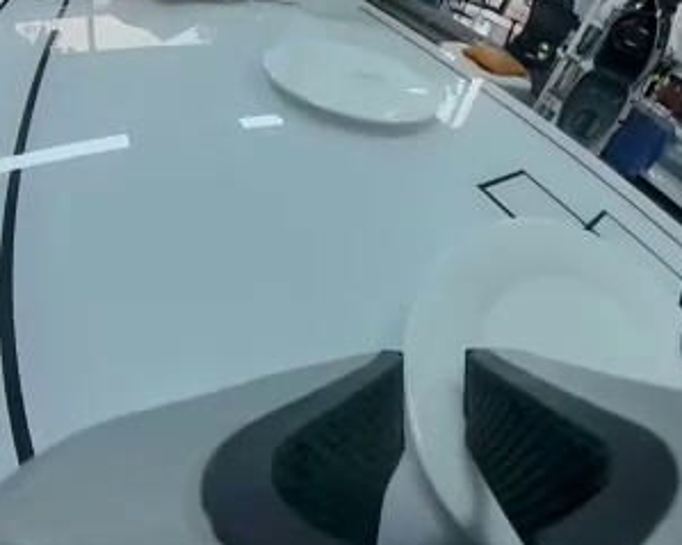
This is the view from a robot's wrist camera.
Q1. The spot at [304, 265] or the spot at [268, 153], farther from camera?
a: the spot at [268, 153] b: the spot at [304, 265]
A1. a

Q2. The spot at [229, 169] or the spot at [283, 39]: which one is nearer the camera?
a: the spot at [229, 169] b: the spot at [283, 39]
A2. a

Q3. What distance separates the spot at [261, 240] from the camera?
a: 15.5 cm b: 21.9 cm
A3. a

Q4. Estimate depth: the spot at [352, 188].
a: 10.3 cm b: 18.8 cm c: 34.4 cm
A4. b

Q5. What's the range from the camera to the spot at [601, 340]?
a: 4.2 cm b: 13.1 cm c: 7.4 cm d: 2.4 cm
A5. b

